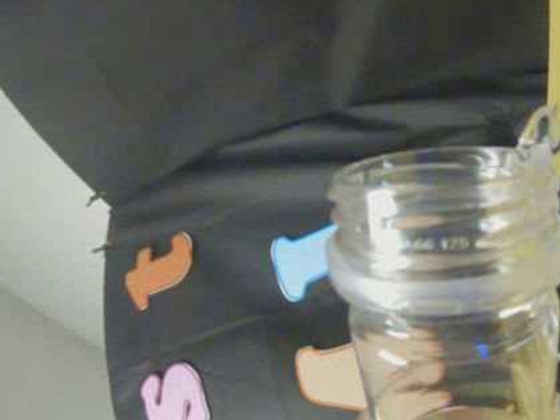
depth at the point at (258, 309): 91.7 centimetres
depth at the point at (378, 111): 97.4 centimetres
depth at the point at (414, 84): 92.7 centimetres
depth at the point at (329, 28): 81.8 centimetres
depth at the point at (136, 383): 99.7 centimetres
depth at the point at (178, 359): 96.0 centimetres
